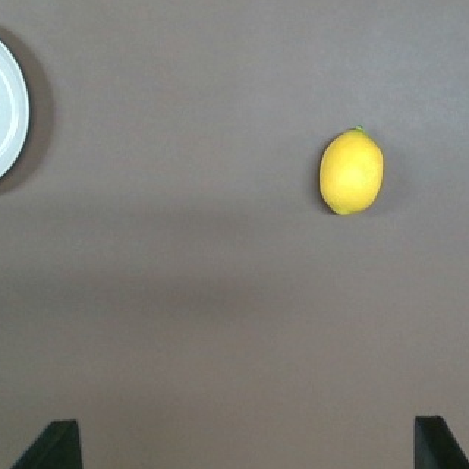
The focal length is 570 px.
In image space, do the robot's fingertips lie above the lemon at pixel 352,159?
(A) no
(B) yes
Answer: (A) no
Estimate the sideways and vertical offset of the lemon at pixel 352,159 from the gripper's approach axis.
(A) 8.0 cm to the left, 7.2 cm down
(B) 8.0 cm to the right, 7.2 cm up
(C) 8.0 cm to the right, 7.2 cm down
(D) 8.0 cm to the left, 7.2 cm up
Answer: (B) 8.0 cm to the right, 7.2 cm up
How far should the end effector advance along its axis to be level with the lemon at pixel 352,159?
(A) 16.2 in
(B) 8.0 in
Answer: (A) 16.2 in
